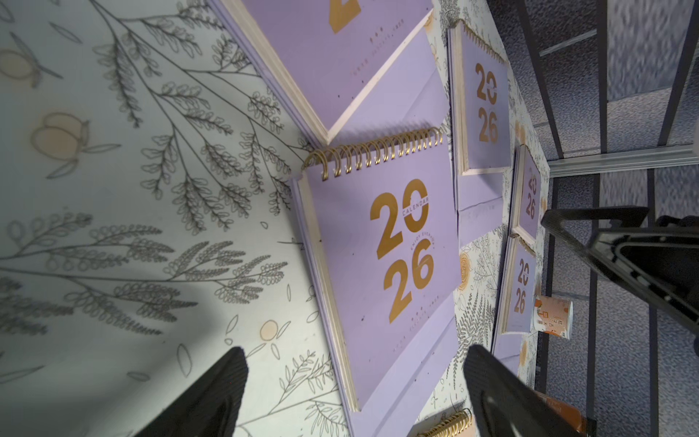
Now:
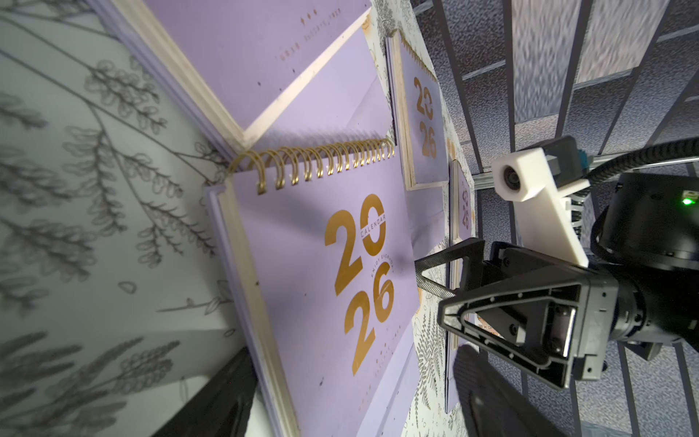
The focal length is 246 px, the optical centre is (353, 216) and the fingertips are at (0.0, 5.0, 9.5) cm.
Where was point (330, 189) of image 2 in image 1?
[376, 176]
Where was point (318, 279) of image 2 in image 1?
[363, 244]
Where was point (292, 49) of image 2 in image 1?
[362, 65]
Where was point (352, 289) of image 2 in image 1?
[392, 257]
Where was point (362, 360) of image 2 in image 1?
[398, 314]
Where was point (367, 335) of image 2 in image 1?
[404, 296]
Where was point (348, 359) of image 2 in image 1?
[385, 309]
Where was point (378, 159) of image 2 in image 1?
[424, 147]
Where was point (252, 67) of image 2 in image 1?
[335, 84]
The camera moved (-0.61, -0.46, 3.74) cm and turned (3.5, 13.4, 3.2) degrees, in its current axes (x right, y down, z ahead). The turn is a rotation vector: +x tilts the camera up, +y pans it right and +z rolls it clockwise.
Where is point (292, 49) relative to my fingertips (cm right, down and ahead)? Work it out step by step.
In image 1: (362, 65)
Lens distortion: small
Corrected for the turn = (362, 65) rotated by (-3.5, -13.4, -3.2) degrees = (297, 83)
Shift in y = 83 − 49 = 34 px
Pixels from centre = 83 − 216 = -133 px
Depth = (focal length × move down − pixels from centre × move ahead) / shift = (246 × (-0.46) − (-133) × 3.74) / 34 = (-113.16 − (-497.42)) / 34 = 384.26 / 34 = 11.3 cm
Right of the camera ≈ -2.8 cm
Down from the camera ≈ -7.2 cm
Offset = (right, down, depth) − fingertips = (-2.8, -7.2, 11.3) − (0.0, 5.0, 9.5) = (-2.8, -12.2, 1.8) cm
Between the fingers? no
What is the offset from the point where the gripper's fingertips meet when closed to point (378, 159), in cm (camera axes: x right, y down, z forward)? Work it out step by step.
In image 1: (424, 147)
Lens distortion: small, but non-square pixels can throw off triangulation
Depth by eye ≈ 16.5 cm
Right of the camera ≈ 1.7 cm
Down from the camera ≈ -3.6 cm
Offset = (right, down, depth) − fingertips = (1.7, -3.6, 16.5) − (0.0, 5.0, 9.5) = (1.7, -8.6, 7.0) cm
Between the fingers? no
